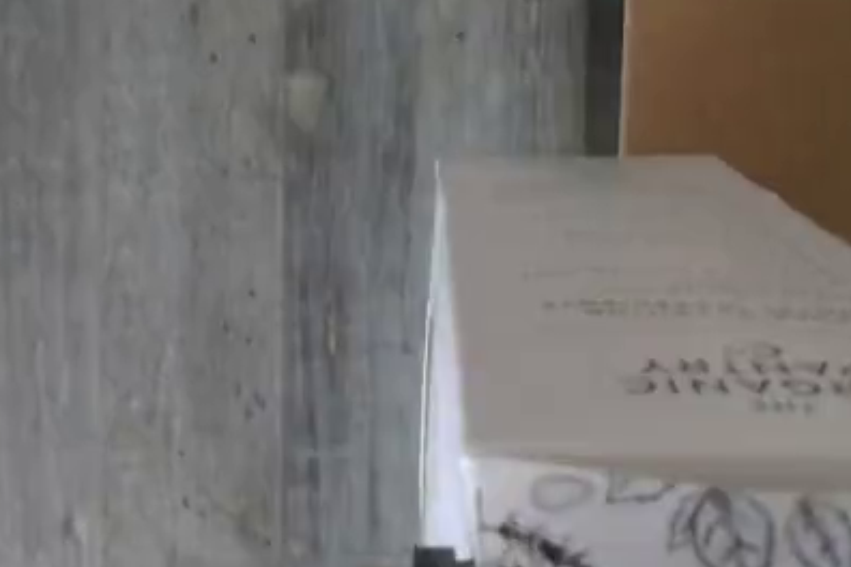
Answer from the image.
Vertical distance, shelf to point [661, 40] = 0 millimeters.
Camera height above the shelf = 339 millimeters.
